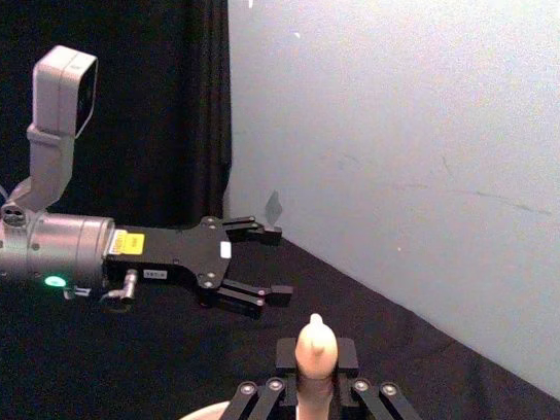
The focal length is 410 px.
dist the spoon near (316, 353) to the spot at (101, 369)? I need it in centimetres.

33.1 centimetres

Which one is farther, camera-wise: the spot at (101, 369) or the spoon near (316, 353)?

the spot at (101, 369)

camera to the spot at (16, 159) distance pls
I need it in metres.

0.829 metres

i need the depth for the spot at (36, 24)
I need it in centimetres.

79.4 centimetres

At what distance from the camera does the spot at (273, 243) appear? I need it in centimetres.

39.3 centimetres

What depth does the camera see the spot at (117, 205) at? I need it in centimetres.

94.0 centimetres

